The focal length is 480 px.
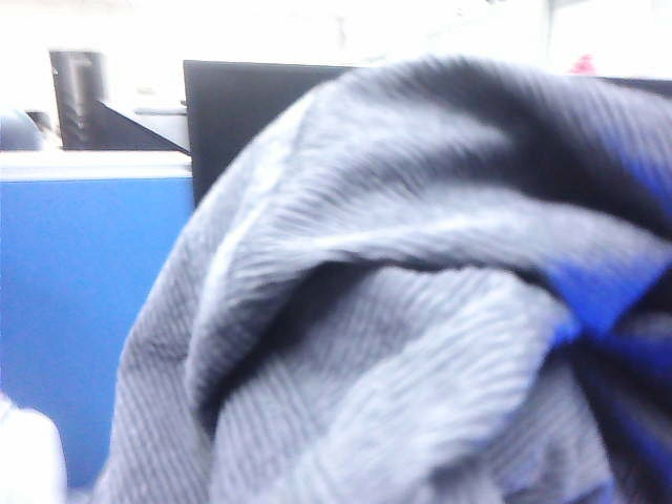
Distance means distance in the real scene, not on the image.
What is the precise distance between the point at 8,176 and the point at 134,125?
0.625 feet

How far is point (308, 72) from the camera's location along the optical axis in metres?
0.43

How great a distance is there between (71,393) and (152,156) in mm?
317

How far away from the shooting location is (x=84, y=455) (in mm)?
636

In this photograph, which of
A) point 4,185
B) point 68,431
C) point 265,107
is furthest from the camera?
point 68,431

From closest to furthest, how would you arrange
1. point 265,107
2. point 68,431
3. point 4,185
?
point 265,107
point 4,185
point 68,431

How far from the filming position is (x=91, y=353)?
60.3cm

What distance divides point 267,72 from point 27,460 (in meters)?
0.42

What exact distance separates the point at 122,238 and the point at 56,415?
247 mm

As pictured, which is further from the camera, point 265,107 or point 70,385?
point 70,385

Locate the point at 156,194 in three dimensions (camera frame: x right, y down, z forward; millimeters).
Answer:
(-227, -71, 577)

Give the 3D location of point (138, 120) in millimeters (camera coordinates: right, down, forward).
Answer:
(-297, -191, 687)

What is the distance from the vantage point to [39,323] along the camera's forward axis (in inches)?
22.73

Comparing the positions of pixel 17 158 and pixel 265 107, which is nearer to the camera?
pixel 265 107

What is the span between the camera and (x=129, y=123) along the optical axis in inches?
26.70

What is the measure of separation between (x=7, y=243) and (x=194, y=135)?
299 millimetres

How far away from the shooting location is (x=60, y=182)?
21.38 inches

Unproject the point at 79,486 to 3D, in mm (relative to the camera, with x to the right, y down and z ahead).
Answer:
(-358, 315, 644)

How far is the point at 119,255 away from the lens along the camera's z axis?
58.2 centimetres

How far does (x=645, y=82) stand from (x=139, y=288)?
25.93 inches

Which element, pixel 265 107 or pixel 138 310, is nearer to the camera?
pixel 265 107

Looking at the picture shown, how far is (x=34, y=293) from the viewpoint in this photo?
567mm

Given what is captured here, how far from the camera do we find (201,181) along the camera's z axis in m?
0.43
